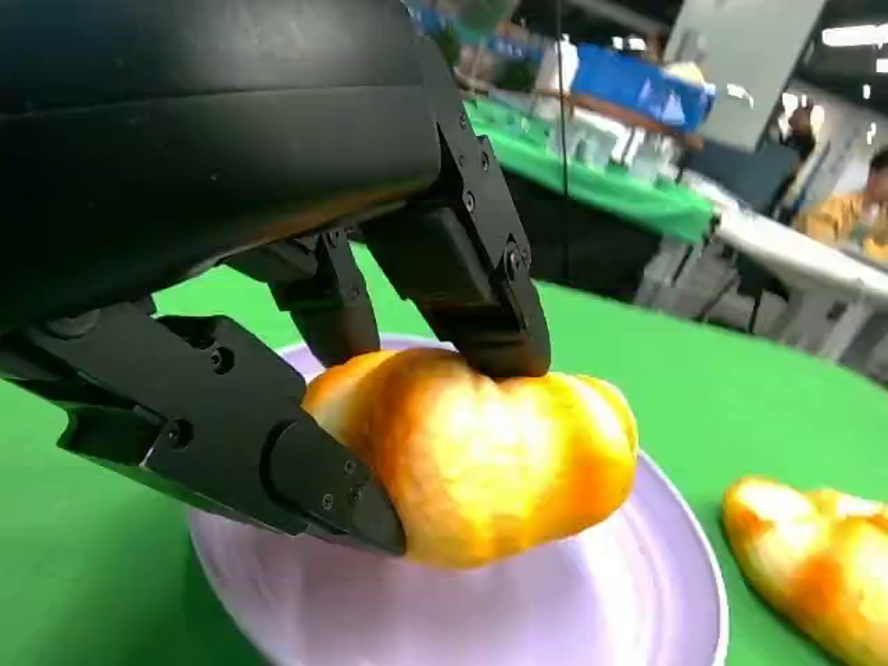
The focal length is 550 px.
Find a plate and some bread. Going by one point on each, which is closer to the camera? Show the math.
Plate: at (652, 598), depth: about 19.9 cm
Bread: at (486, 450), depth: about 12.9 cm
Compare the depths: 12.9 < 19.9
Closer: bread
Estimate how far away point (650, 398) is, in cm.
36.6
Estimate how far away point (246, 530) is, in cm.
17.3
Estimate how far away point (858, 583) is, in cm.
20.5
